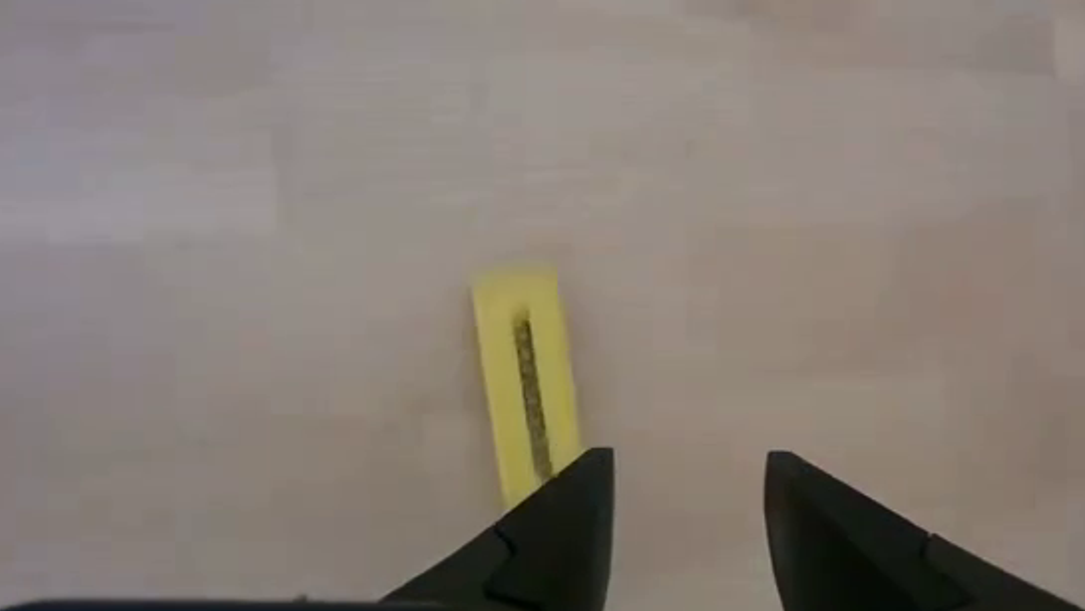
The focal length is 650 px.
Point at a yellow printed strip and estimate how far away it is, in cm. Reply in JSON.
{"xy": [522, 327], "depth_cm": 16.1}
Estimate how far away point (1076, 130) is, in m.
0.214
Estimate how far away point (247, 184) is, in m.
0.150
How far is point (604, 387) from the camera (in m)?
0.173
